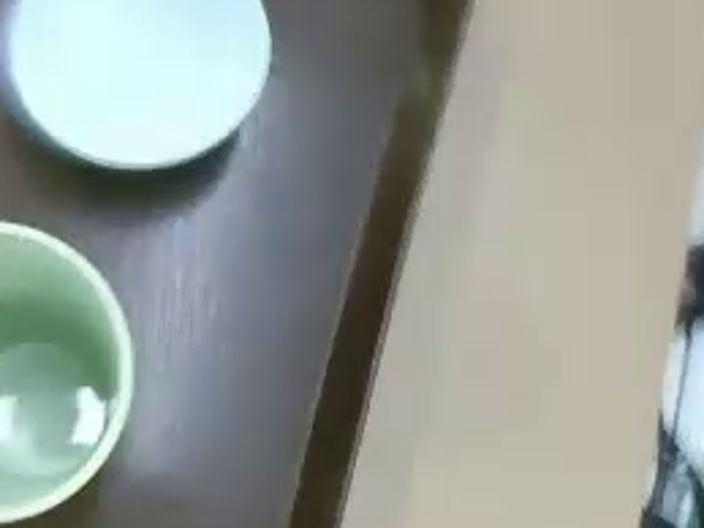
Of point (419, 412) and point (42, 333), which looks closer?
point (42, 333)

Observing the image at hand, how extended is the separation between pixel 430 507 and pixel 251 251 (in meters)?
0.149

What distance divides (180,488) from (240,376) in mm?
58

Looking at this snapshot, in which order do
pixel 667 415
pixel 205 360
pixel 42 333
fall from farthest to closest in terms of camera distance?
pixel 667 415 → pixel 205 360 → pixel 42 333

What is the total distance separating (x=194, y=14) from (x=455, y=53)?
0.136 meters

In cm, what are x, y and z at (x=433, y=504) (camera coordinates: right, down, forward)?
(3.8, 11.5, 46.1)

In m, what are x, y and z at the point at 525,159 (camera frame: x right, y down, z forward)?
(0.092, -0.056, 0.516)

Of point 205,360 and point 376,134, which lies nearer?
point 205,360

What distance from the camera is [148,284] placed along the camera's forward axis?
0.451 metres

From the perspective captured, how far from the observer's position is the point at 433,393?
47.5cm

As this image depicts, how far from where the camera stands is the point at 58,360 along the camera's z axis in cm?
42.8

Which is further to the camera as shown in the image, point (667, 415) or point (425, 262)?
point (667, 415)

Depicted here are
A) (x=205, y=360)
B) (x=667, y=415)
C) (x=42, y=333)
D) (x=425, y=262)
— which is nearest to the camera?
(x=42, y=333)

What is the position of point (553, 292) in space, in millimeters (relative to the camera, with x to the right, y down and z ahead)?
(103, 14, 501)

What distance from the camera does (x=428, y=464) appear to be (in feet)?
1.528

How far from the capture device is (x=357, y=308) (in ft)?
1.524

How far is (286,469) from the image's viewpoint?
446mm

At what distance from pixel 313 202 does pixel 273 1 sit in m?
0.111

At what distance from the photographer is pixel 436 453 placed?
0.468 m

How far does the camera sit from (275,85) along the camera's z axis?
489 millimetres

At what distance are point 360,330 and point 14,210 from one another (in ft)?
0.564

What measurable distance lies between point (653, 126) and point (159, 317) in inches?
11.59

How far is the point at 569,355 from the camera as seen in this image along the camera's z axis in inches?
19.49
